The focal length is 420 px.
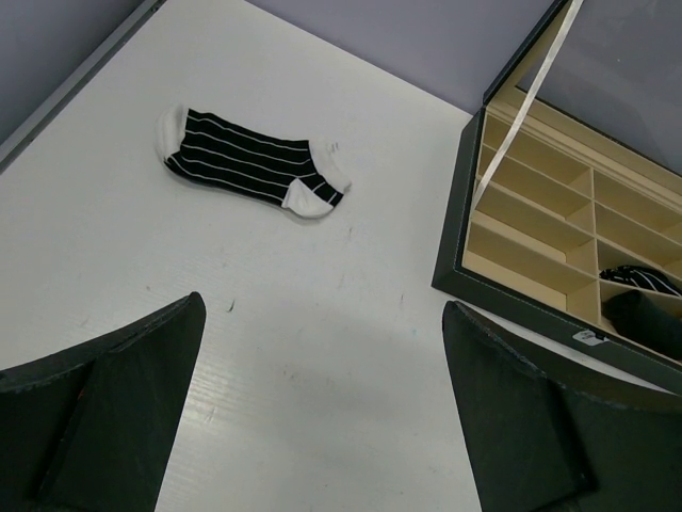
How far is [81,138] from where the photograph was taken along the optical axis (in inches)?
15.15

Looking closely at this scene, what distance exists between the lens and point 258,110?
464mm

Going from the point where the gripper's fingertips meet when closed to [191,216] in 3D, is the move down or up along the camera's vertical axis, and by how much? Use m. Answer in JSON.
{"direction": "up", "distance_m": 0.057}

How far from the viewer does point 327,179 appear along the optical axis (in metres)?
0.441

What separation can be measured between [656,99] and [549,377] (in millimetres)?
582

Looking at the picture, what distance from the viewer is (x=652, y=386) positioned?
1.546 feet

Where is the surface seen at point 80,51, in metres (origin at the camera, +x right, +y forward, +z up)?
(-0.280, 0.446, 0.224)

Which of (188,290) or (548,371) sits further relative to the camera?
(188,290)

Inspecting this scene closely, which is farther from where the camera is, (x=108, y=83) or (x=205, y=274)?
(x=108, y=83)

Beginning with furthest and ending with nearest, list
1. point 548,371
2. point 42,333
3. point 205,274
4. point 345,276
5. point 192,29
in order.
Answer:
1. point 192,29
2. point 345,276
3. point 205,274
4. point 42,333
5. point 548,371

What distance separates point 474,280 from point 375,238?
10.8cm

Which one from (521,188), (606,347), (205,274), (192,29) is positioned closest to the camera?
(205,274)

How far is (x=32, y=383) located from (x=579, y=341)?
49.0 cm

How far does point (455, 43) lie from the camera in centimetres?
51.1

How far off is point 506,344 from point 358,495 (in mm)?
286

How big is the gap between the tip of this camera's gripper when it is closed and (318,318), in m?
0.236

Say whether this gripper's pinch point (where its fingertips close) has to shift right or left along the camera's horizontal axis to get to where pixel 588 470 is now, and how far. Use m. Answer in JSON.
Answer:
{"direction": "right", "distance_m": 0.044}

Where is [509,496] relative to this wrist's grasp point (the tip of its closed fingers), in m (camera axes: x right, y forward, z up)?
(0.044, -0.058, -0.035)

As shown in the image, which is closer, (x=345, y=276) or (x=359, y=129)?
(x=345, y=276)

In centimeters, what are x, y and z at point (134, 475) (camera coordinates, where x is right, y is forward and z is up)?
(-5.0, 10.1, -5.3)

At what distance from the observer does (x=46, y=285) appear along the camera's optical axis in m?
0.324

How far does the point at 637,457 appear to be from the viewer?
54 millimetres

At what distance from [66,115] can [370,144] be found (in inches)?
12.32

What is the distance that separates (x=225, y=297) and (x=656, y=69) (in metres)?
0.537

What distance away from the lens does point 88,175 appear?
14.63 inches

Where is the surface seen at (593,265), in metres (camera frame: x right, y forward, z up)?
(0.286, 0.466, -0.007)

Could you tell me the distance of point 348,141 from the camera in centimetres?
48.6
